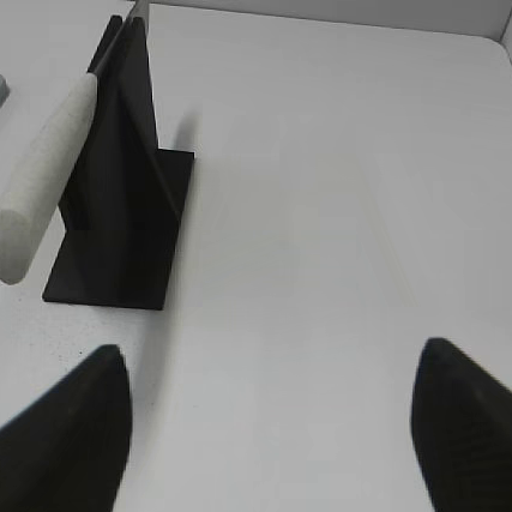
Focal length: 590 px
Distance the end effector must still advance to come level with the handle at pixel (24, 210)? I'd say 13.1 centimetres.
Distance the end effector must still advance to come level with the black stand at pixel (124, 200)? I'd say 26.7 centimetres.
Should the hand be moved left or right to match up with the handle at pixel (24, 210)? Left!
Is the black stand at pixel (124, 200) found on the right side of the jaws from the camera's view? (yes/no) No
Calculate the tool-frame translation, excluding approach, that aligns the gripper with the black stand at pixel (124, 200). It's 9.3 centimetres to the left and 4.6 centimetres down.
